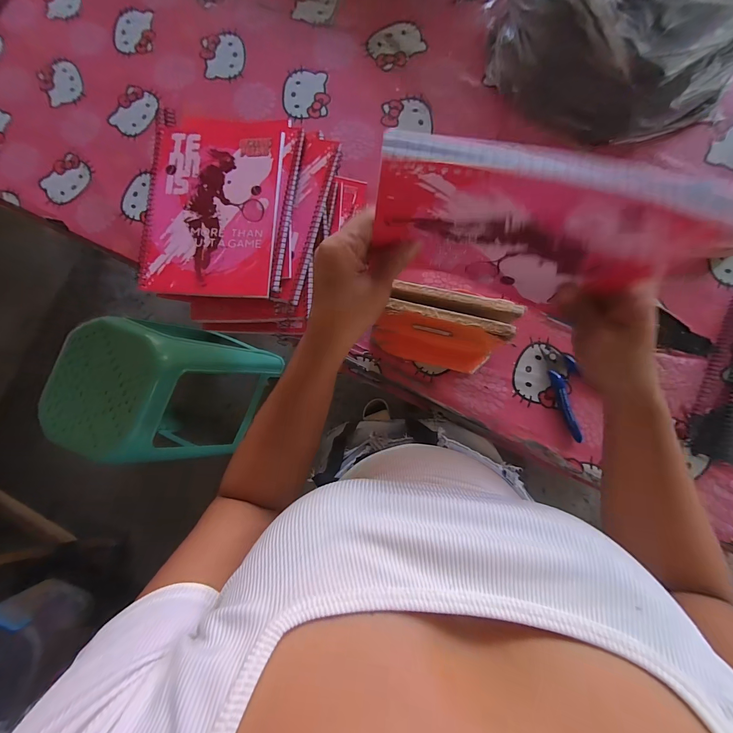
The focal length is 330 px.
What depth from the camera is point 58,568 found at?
3.273 feet

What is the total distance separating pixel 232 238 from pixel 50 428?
78.7 centimetres

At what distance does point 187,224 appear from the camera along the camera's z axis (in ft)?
1.230

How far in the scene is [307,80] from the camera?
504 mm

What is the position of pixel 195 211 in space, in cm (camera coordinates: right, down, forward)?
(-19.5, -17.7, 37.6)

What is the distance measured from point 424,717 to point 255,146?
1.609 ft

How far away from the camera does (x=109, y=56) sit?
0.539 meters

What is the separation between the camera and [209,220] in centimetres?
37.5

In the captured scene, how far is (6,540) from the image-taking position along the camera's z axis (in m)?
1.084

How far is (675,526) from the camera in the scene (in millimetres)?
264

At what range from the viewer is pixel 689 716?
0.125 m

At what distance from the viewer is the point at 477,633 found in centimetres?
14.8

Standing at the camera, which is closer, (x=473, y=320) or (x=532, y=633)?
(x=532, y=633)

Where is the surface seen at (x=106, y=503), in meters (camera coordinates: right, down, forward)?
(-1.156, 0.608, 1.462)

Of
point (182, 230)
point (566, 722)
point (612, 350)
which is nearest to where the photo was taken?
point (566, 722)

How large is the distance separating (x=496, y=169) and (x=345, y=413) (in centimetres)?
116.9

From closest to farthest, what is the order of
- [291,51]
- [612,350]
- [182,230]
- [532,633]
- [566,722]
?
[566,722] < [532,633] < [612,350] < [182,230] < [291,51]

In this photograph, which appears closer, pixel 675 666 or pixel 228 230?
pixel 675 666

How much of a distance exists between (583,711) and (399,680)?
69 millimetres

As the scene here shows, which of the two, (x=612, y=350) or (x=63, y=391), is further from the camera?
(x=63, y=391)

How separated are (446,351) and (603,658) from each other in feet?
1.086

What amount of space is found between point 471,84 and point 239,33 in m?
0.375

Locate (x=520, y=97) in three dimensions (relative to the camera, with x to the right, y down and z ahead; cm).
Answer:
(21.3, -37.3, 45.6)
